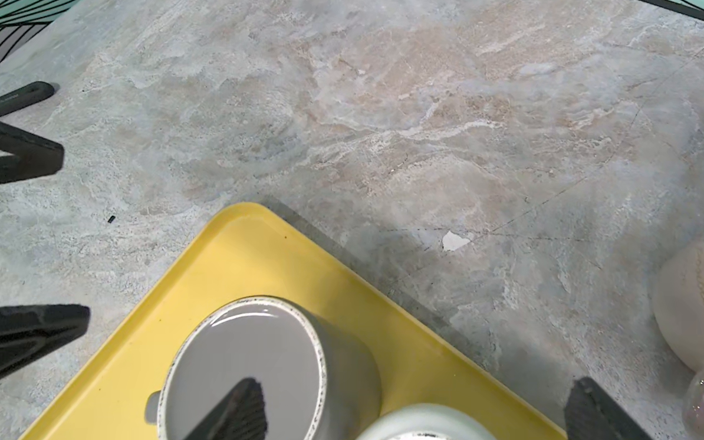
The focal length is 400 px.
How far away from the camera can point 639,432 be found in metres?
0.072

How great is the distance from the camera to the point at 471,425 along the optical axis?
0.618ft

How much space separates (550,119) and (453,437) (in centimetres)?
26.0

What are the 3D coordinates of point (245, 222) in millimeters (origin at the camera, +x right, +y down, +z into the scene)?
(-85, 0, 352)

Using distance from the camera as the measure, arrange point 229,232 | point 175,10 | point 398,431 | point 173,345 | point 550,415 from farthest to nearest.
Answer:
1. point 175,10
2. point 229,232
3. point 173,345
4. point 550,415
5. point 398,431

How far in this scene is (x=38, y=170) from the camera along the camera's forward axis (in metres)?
0.209

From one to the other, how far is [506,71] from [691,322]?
0.243 meters

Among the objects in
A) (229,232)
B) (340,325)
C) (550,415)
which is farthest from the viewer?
(229,232)

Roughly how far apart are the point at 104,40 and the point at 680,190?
0.612m

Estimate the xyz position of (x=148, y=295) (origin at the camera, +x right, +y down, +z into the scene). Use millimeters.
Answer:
(-150, 50, 336)

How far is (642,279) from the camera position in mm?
264

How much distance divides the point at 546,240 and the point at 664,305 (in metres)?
0.083

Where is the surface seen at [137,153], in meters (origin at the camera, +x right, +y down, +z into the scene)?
(-0.203, -0.064, 0.416)

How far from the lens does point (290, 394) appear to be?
7.26 inches

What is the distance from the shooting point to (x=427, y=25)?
398 mm

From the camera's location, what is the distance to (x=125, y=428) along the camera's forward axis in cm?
31.6

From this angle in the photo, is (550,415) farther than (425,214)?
No

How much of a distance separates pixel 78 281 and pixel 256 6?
0.315 metres

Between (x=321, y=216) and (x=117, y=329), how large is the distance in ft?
0.539

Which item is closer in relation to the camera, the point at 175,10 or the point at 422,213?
the point at 422,213

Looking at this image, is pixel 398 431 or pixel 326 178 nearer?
pixel 398 431

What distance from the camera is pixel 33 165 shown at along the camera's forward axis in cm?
20.6

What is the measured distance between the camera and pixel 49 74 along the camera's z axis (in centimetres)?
49.0
